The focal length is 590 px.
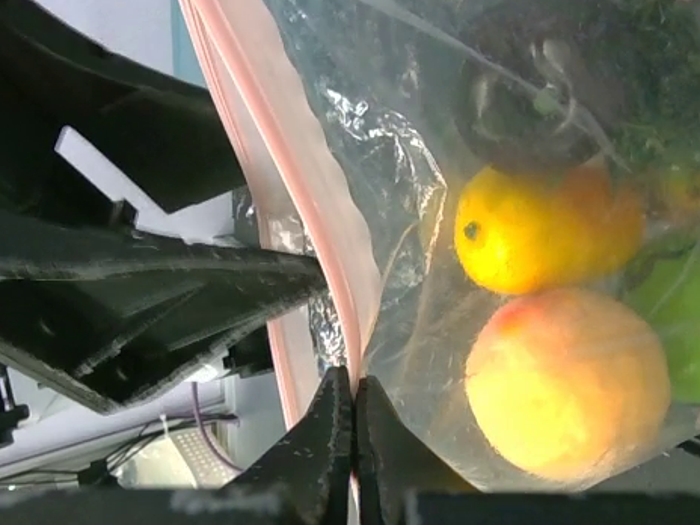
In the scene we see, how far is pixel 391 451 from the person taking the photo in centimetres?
9.1

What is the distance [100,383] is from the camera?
18.1 centimetres

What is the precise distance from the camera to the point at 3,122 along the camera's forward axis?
0.19 metres

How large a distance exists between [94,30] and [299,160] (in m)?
0.78

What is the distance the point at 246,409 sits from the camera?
3.049 ft

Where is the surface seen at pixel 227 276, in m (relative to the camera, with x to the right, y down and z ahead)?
(-0.035, 0.004, 0.169)

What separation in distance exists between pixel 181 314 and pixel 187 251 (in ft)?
0.08

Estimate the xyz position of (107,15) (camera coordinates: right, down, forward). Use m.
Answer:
(-0.314, -0.319, 0.791)

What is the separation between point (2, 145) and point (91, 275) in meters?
0.07

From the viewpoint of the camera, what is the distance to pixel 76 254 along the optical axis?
0.15 m

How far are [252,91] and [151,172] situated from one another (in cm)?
11.5

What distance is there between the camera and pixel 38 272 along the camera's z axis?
0.483 ft

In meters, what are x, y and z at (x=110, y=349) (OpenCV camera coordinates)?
(-0.072, 0.026, 0.177)

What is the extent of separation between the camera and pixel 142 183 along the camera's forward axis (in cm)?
23.3

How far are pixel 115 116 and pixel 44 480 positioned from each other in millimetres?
810

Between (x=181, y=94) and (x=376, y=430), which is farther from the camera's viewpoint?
(x=181, y=94)

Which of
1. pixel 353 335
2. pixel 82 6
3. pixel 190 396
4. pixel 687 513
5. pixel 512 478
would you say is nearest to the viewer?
pixel 687 513

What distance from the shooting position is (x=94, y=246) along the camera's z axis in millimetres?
157

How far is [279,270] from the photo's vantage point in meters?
0.17

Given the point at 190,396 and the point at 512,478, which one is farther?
the point at 190,396

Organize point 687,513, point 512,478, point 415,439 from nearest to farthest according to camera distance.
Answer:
point 687,513 → point 415,439 → point 512,478

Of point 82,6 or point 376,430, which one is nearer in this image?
point 376,430
